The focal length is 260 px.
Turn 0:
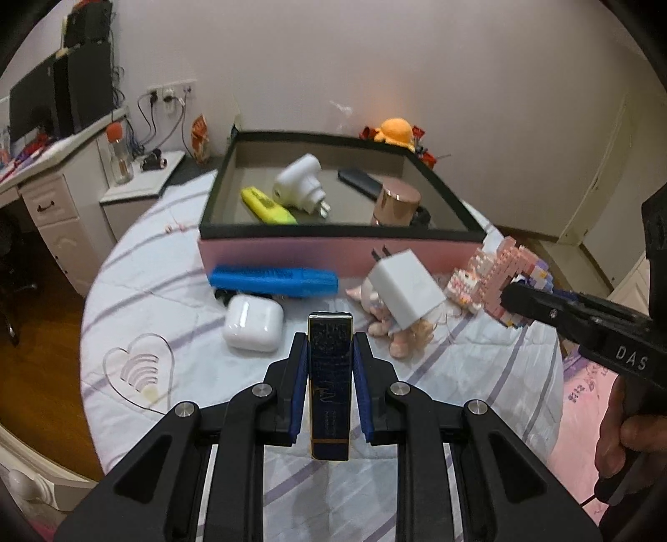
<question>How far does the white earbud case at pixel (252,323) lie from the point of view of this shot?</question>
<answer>18 cm</answer>
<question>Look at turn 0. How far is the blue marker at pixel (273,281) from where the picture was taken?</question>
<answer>19 cm</answer>
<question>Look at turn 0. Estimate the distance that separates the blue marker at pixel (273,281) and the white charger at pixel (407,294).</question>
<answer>10 cm</answer>
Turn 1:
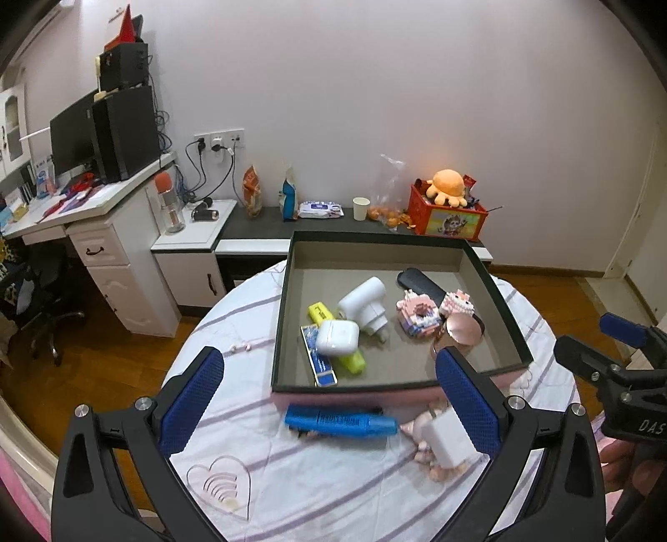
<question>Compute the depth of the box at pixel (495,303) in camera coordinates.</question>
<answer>29 cm</answer>
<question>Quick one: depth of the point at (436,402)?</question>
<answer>23 cm</answer>
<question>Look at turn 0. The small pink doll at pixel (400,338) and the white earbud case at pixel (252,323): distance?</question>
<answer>11 cm</answer>
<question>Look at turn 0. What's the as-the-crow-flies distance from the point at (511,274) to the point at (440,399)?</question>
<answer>11 cm</answer>
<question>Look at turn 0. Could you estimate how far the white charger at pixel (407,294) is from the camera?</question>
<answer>17 cm</answer>
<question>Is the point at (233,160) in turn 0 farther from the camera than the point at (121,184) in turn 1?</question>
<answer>no</answer>
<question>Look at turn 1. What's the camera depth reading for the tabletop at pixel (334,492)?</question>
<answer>17 cm</answer>
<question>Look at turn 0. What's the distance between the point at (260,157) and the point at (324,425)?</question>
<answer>36 cm</answer>
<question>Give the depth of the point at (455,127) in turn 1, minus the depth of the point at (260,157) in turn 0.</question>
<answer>58 cm</answer>
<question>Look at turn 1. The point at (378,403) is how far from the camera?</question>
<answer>22 cm</answer>
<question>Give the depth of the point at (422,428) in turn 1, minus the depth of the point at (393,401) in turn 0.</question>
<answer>11 cm</answer>
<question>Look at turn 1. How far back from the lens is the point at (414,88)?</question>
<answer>83 cm</answer>
